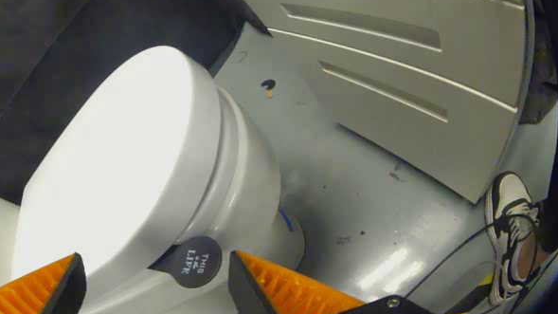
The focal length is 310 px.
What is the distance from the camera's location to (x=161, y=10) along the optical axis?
94.8 centimetres

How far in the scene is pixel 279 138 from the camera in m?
0.754

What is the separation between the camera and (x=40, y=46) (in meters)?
0.716

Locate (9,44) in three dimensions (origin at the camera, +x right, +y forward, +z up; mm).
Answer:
(-848, 634, 421)

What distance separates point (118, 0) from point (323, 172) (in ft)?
3.027

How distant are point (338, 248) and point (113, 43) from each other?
1.016 m

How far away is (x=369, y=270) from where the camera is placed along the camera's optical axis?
1.623ft

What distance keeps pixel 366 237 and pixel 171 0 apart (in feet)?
3.543

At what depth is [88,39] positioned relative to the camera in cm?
82.5

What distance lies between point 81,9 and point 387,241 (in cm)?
115.1

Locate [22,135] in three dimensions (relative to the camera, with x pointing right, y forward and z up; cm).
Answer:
(-91.6, 81.9, 6.9)

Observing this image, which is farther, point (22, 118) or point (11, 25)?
point (22, 118)

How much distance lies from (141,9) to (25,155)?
0.794 meters

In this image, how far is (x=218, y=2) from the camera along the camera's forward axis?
1082mm

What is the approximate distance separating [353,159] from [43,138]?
3.462 ft

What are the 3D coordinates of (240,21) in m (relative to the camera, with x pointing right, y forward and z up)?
(-0.129, 1.184, 0.655)

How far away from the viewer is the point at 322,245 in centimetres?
56.0

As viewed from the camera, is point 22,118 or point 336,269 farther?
point 22,118

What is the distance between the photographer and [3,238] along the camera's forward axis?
1.112 feet

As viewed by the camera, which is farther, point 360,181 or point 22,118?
point 22,118

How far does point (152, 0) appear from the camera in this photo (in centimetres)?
90.1
